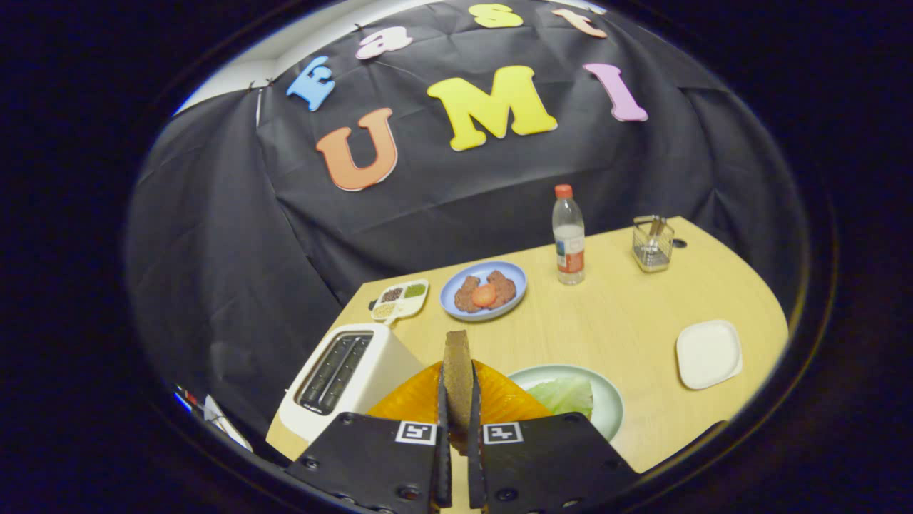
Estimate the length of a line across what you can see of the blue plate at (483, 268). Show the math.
Physical span ~ 21.8 cm
Edges: (441, 305), (526, 277)
Span in pixels = sqrt((526 - 441)**2 + (305 - 277)**2) = 89 px
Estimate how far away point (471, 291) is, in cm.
55.4
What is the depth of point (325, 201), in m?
0.767
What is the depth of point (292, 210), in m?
0.764
